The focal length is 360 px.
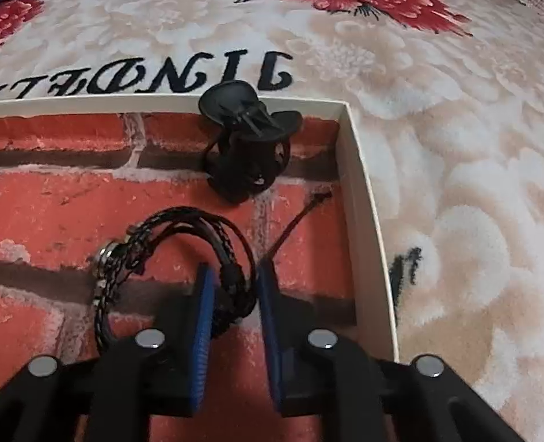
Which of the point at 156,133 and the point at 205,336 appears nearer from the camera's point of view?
the point at 205,336

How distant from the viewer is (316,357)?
0.258 ft

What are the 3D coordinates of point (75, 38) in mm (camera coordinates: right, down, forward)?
(-198, -182, 284)

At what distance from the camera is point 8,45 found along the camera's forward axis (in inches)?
11.46

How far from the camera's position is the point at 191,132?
192 millimetres

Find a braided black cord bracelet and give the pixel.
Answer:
(174, 267)

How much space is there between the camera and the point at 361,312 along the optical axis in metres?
0.139

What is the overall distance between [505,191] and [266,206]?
14.2 cm

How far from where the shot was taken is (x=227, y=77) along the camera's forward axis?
241 millimetres

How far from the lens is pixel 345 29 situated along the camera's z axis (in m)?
0.281

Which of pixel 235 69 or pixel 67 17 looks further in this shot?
pixel 67 17

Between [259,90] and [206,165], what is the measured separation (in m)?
0.082

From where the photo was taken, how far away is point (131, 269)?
138mm

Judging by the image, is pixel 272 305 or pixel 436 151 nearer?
pixel 272 305

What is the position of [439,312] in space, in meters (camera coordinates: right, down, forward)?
(0.076, 0.043, 0.144)

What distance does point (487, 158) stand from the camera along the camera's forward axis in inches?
7.55

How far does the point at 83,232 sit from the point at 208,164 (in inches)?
2.92

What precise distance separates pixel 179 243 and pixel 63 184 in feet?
0.269
